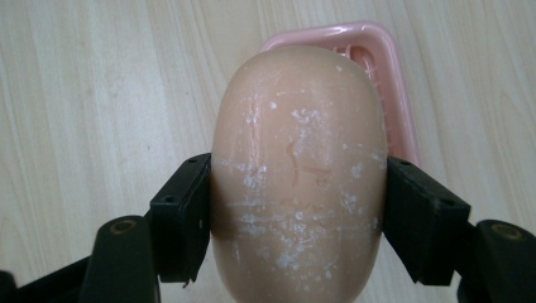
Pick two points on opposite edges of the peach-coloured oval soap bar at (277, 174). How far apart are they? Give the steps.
Actual span ≈ 4.9 cm
Edge pixels: (211, 174), (384, 174)
Span in pixels = 384 - 211 = 173 px
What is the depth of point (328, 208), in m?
0.069
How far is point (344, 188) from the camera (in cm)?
7.0
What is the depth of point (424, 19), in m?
0.199
